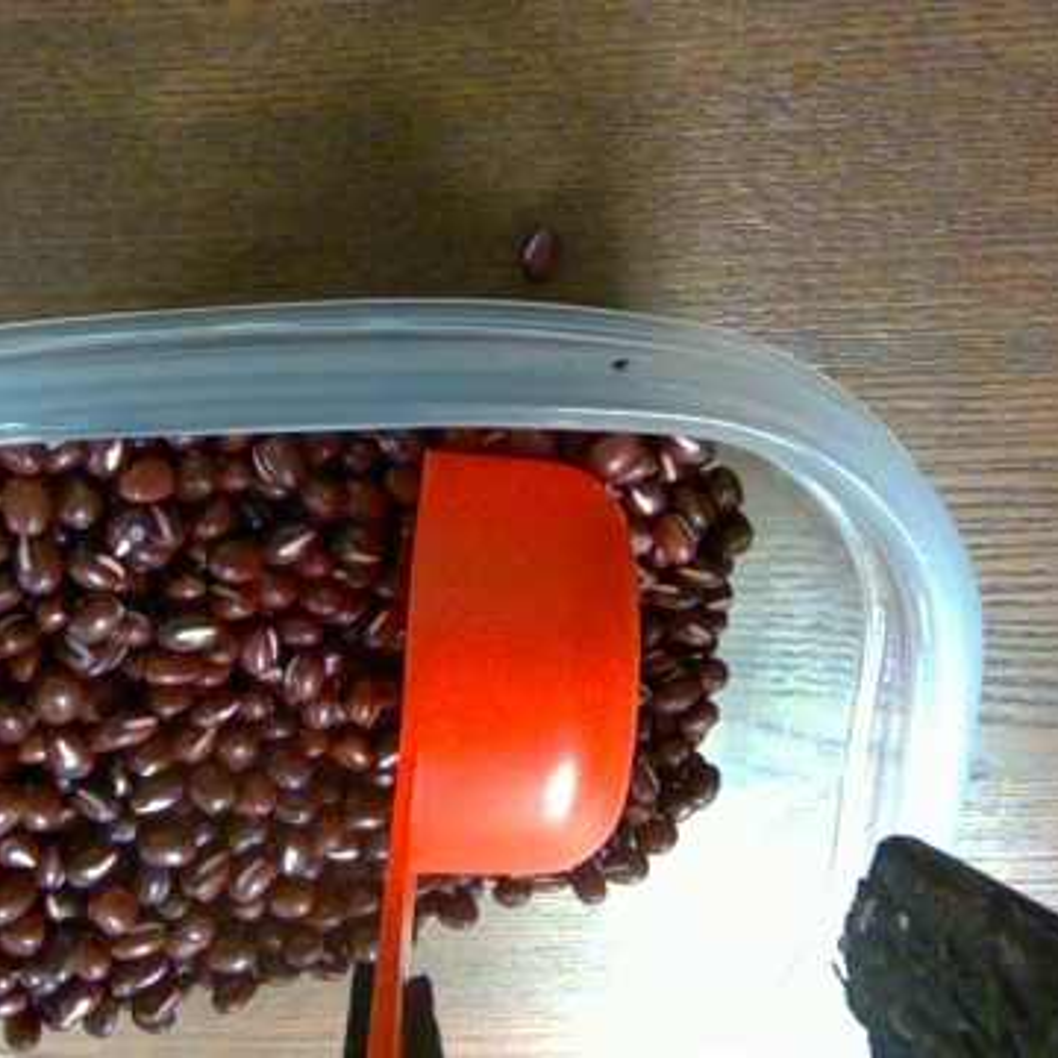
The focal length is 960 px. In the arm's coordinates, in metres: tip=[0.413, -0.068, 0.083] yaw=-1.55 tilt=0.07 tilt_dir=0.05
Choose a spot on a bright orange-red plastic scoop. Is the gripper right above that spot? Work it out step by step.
Bright orange-red plastic scoop: pixel (504, 677)
Spot straight below the gripper: (409, 758)
Offset right in the image ≈ 0.011 m
Offset up in the image ≈ 0.010 m
Image right, in the arm's axes = (cos(yaw), sin(yaw)) = (cos(-1.55), sin(-1.55)) = (0.021, -1.000)
Image up, in the arm's axes = (-sin(yaw), cos(yaw)) = (1.000, 0.021)
Move = offset right × image right + offset up × image up = 0.011 × (0.021, -1.000) + 0.010 × (1.000, 0.021) = (0.010, -0.011) m
New position = tip + move = (0.413, -0.068) + (0.010, -0.011) = (0.423, -0.079) m
Distance to move = √(0.010² + (-0.011)²) = 0.015 m
Lined up (within 0.02 m)? 0.015 < 0.02, so yes
